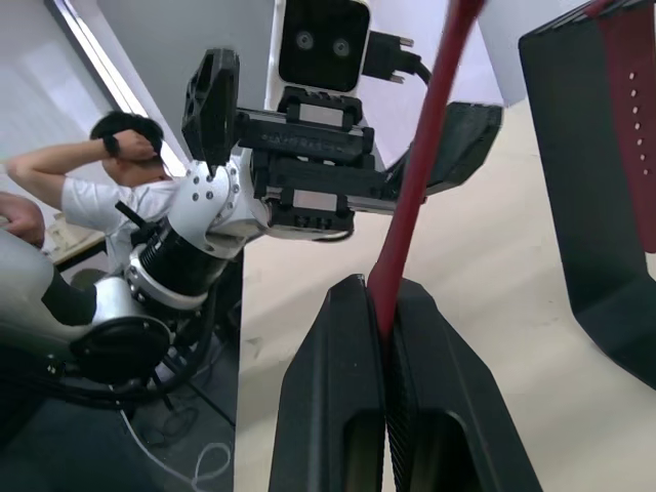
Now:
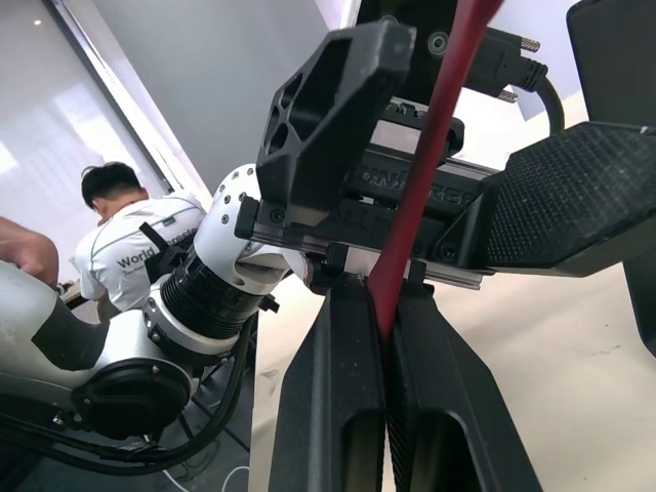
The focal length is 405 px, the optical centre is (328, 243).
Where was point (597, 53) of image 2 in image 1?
[542, 75]
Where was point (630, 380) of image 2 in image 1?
[563, 346]
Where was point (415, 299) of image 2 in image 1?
on the gripper
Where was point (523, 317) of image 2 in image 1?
[482, 293]
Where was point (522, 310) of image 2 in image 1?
[481, 286]
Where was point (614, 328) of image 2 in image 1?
[556, 303]
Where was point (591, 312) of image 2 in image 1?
[539, 289]
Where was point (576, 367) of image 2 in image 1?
[521, 335]
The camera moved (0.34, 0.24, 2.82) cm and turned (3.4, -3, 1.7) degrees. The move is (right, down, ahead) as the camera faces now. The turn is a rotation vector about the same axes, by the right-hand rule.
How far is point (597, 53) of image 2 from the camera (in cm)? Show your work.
Same point in image 1: (542, 75)
Lens distortion: small
With the camera's turn undone = (542, 75) rotated by (-3.4, 3, -1.7) degrees = (560, 92)
Parallax in y = 92 − 53 = 39 px
Pixels from centre = 92 − 243 = -151 px
Depth = (focal length × move down − pixels from centre × move ahead) / parallax = (405 × 0.24 − (-151) × 2.82) / 39 = (97.2 − (-425.82)) / 39 = 523.02 / 39 = 13.4 cm
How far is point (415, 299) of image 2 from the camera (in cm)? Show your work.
Same point in image 1: it moves with the camera, so can't triangulate
Estimated depth ≈ 7.5 cm
